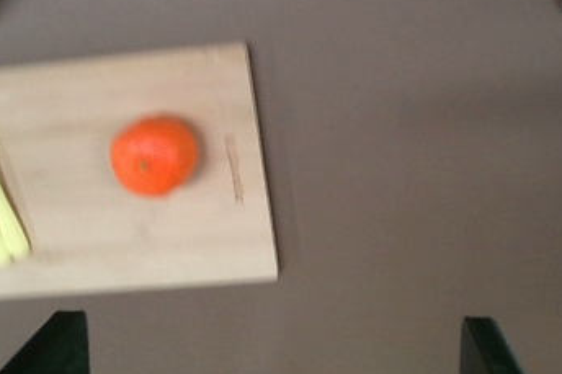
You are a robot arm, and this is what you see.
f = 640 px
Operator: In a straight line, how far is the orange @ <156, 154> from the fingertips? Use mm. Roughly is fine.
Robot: 408 millimeters.
